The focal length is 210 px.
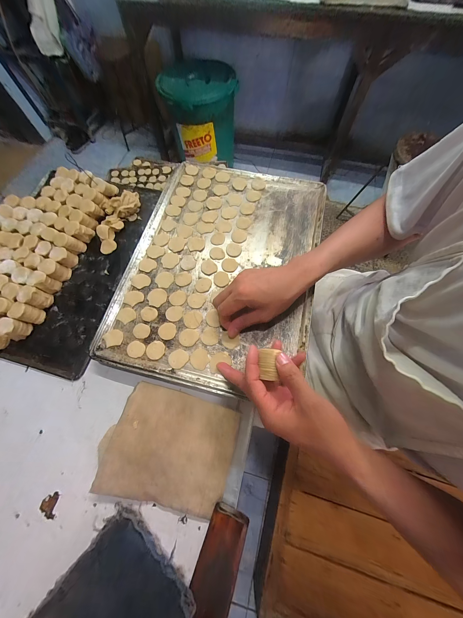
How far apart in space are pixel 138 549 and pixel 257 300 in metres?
0.351

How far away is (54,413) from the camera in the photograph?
337mm

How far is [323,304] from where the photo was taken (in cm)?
47.2

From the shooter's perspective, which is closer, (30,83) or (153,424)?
(153,424)

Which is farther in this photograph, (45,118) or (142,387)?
(45,118)

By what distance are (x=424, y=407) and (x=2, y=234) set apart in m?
0.739

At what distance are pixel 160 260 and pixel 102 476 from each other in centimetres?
33.8

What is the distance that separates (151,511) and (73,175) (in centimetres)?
64.6

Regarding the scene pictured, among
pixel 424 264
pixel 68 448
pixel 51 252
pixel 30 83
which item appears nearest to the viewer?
pixel 424 264

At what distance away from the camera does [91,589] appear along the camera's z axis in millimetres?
255

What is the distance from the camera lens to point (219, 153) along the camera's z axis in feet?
5.943

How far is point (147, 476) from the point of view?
278mm

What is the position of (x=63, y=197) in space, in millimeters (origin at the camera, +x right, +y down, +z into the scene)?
(-361, -239, 448)

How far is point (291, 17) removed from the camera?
2.706 ft

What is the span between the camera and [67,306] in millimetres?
401

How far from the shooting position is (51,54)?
1406 millimetres

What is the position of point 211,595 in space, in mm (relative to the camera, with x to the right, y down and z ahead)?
(-23, 330, 240)

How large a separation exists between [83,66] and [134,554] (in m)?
2.548

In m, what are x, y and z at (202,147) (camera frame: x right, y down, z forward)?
(-0.187, -1.045, 1.345)

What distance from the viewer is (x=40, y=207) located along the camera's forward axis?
445 mm

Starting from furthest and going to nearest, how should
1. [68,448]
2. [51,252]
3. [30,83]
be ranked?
[30,83]
[51,252]
[68,448]

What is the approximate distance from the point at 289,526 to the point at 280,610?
21.5 cm

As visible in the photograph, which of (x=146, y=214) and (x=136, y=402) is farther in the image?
(x=146, y=214)
